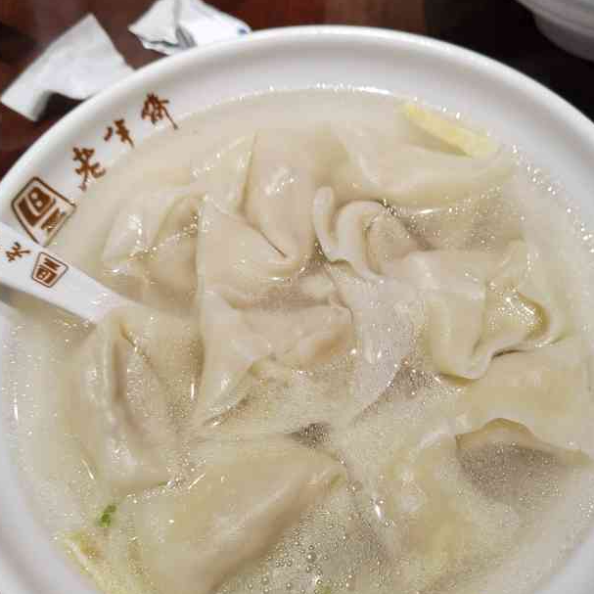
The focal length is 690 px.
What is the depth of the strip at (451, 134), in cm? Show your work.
Edges: (405, 104), (495, 153)
True size ≈ 3.7 cm
Apparent size = √((495 - 405)² + (153 - 104)²) = 102 px
Depth = focal length · true size / apparent size = 690 · 3.7 / 102 = 25.0 cm
